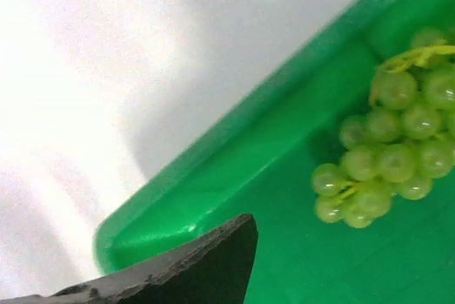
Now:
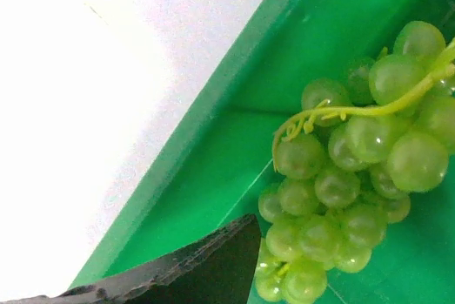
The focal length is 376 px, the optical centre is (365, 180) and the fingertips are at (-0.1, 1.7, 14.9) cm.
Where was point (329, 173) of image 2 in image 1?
[418, 107]
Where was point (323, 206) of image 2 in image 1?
[404, 136]
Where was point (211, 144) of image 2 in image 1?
[324, 69]
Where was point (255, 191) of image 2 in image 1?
[324, 127]
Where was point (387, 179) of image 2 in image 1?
out of view
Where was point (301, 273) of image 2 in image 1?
[372, 192]
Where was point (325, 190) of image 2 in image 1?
[413, 120]
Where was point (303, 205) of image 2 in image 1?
[387, 132]
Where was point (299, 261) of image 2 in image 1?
[371, 183]
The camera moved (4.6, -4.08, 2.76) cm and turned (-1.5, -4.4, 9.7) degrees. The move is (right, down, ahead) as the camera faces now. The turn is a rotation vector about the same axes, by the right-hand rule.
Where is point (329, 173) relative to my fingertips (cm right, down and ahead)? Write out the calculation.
In image 1: (418, 107)
Lens distortion: small
Corrected for the turn = (418, 107) rotated by (1.5, 4.4, -9.7) degrees = (434, 85)
Parallax in x = 434 - 329 = 105 px
Pixels from centre = 434 - 365 = 69 px
Depth = (focal length · move right - pixels from centre · move ahead) / parallax = (376 · 4.6 - 69 · 2.76) / 105 = (1729.6 - 190.44) / 105 = 1539.16 / 105 = 14.7 cm
Right of the camera = (x - centre x) · depth / focal length = (329 - 365) · 14.7 / 376 = -1.4 cm
Down from the camera = (y - centre y) · depth / focal length = (173 - 180) · 14.7 / 376 = -0.3 cm
From the fingertips = (right, down, depth) - fingertips = (-1.4, -0.3, 14.7) - (-0.1, 1.7, 14.9) = (-1.3, -2.0, -0.2) cm
Would closing now pinch that exact spot? maybe
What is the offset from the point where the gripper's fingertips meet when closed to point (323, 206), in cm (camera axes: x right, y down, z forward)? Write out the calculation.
In image 1: (404, 136)
Lens distortion: small
Corrected for the turn = (404, 136) rotated by (1.5, 4.4, -9.7) degrees = (425, 117)
Parallax in x = 425 - 323 = 102 px
Pixels from centre = 425 - 365 = 60 px
Depth = (focal length · move right - pixels from centre · move ahead) / parallax = (376 · 4.6 - 60 · 2.76) / 102 = (1729.6 - 165.6) / 102 = 1564 / 102 = 15.3 cm
Right of the camera = (x - centre x) · depth / focal length = (323 - 365) · 15.3 / 376 = -1.7 cm
Down from the camera = (y - centre y) · depth / focal length = (206 - 180) · 15.3 / 376 = 1.1 cm
From the fingertips = (right, down, depth) - fingertips = (-1.7, 1.1, 15.3) - (-0.1, 1.7, 14.9) = (-1.6, -0.6, 0.4) cm
Would closing now pinch that exact spot? maybe
